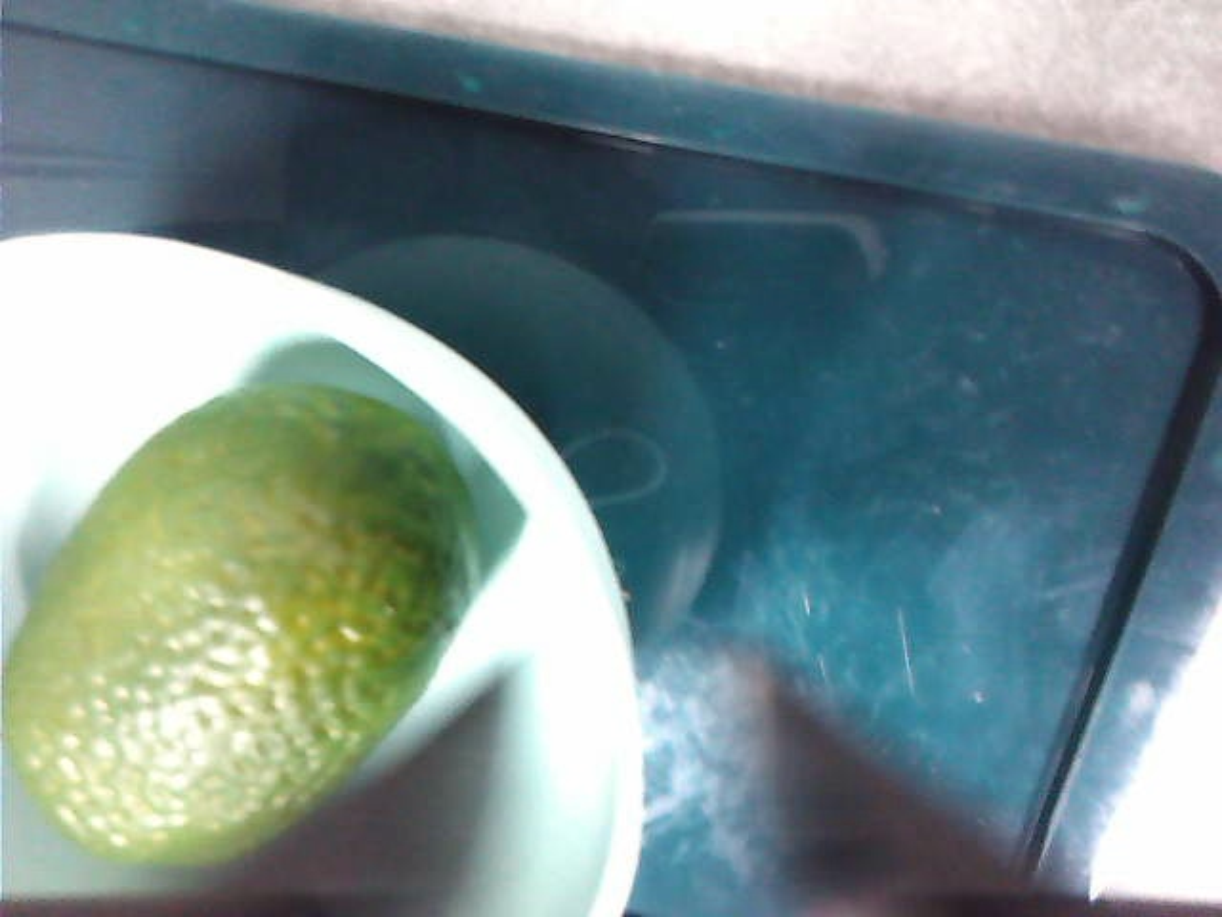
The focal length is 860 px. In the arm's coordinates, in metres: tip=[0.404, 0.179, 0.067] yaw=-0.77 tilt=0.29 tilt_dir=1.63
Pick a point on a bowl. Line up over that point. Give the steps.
Bowl: pixel (493, 803)
Where the gripper would land: (633, 662)
Offset right in the picture ≈ -0.026 m
Offset up in the picture ≈ -0.032 m
Picture right, in the arm's axes = (cos(yaw), sin(yaw)) = (cos(-0.77), sin(-0.77)) = (0.718, -0.696)
Picture up, in the arm's axes = (-sin(yaw), cos(yaw)) = (0.696, 0.718)
Move = offset right * picture right + offset up * picture up = -0.026 * (0.718, -0.696) + (-0.032) * (0.696, 0.718) = (-0.041, -0.005) m
New position = tip + move = (0.404, 0.179) + (-0.041, -0.005) = (0.363, 0.174) m
Distance to move = sqrt((-0.041)^2 + (-0.005)^2) = 0.041 m
Lined up already (within 0.02 m)? 0.041 >= 0.02, so no
